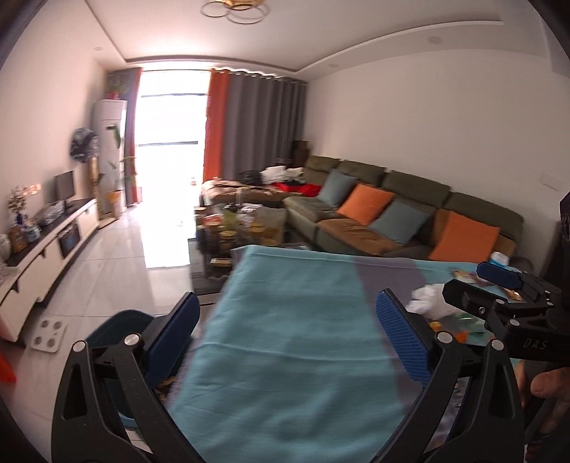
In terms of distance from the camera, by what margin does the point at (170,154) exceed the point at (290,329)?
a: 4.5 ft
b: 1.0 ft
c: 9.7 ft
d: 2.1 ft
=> c
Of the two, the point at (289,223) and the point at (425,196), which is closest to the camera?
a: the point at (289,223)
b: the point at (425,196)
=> b
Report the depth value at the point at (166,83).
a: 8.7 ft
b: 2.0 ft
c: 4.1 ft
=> a
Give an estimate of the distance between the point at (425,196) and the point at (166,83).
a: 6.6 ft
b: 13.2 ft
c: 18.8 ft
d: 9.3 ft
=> b
